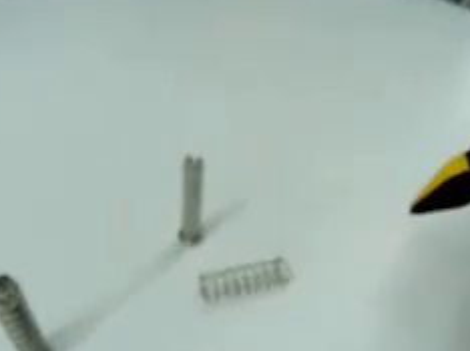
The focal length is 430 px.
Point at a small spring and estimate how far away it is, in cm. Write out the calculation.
Position in the image: (260, 277)
Edges: (199, 290), (289, 271)
Apparent span = √((289 - 199)² + (290 - 271)²) = 92 px
Physical span ≈ 5.4 cm
Distance = focal length · physical span / apparent span = 430 · 5.4 / 92 = 25.2 cm
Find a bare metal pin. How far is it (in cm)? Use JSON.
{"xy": [193, 167], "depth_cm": 22.4}
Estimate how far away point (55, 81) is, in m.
0.39
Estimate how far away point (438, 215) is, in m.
0.33
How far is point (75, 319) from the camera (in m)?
0.20
